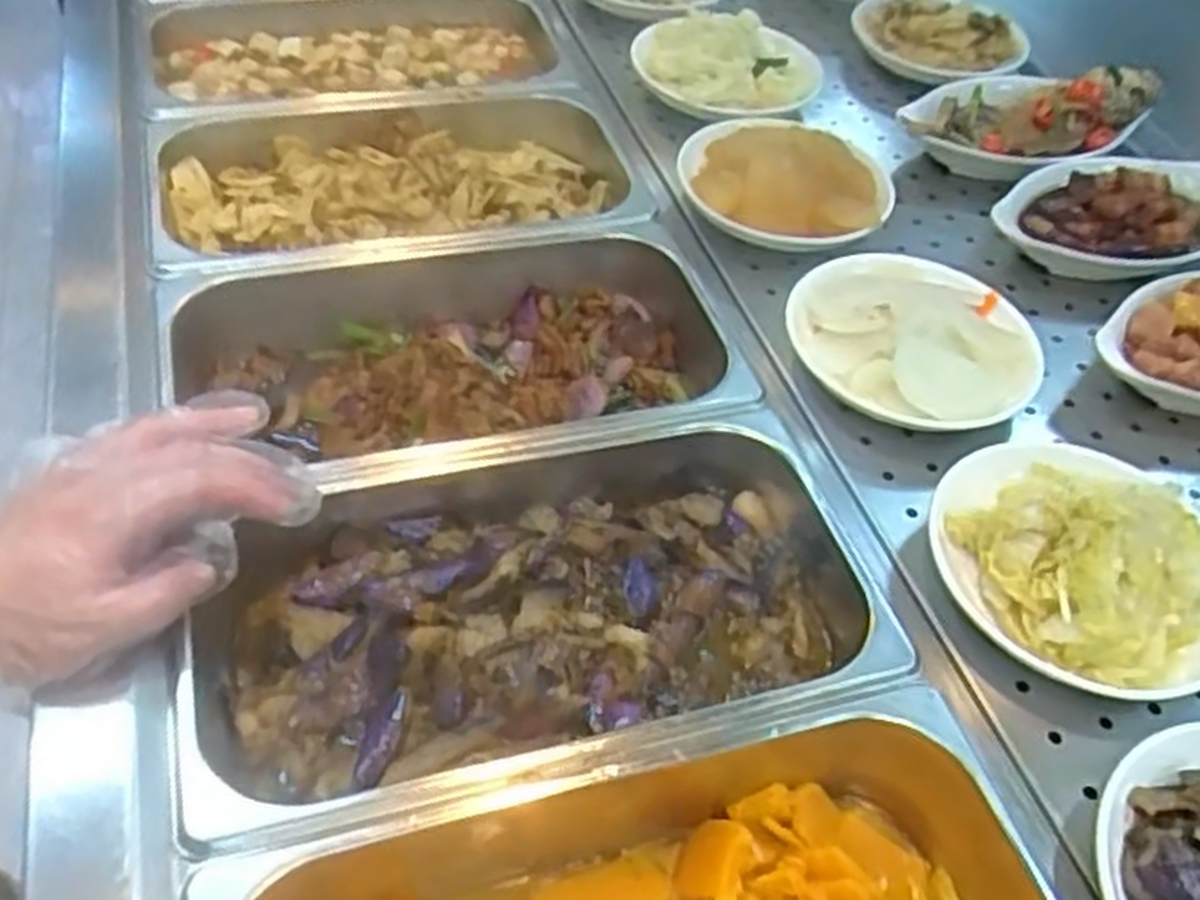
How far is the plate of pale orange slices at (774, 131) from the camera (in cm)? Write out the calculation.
Edges: (676, 156), (892, 210)
Real size: about 15.0 cm
Size in pixels = sqrt((892 - 676)^2 + (210 - 156)^2) = 223 px
Focal length: about 1030 px
Depth = focal length * real size / size in pixels = 1030 * 15.0 / 223 = 69.3 cm
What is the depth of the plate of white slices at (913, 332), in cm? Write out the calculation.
Edges: (787, 297), (1043, 381)
Real size: about 15.6 cm
Size in pixels = sqrt((1043 - 787)^2 + (381 - 297)^2) = 269 px
Depth = focal length * real size / size in pixels = 1030 * 15.6 / 269 = 59.7 cm
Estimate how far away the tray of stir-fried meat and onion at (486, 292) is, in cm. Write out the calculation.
Edges: (174, 398), (726, 334)
Real size: about 32.7 cm
Size in pixels = sqrt((726 - 174)^2 + (398 - 334)^2) = 556 px
Depth = focal length * real size / size in pixels = 1030 * 32.7 / 556 = 60.6 cm
